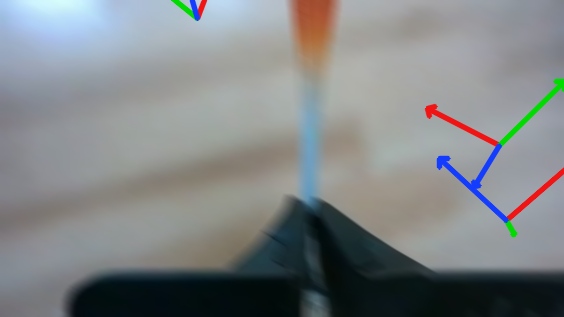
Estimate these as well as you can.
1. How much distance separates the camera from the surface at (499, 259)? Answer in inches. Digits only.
7.2
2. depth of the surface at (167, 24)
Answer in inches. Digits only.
8.0
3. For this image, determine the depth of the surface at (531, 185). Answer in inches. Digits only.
7.7
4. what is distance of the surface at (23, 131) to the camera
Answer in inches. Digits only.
7.0
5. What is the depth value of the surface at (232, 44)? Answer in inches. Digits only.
8.0
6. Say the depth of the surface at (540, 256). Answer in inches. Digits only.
7.3
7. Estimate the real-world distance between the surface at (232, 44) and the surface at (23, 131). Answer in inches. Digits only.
5.7
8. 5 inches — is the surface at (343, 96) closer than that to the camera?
no
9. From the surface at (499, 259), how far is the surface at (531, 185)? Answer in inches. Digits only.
2.3
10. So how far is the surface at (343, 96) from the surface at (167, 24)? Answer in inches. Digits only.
5.4
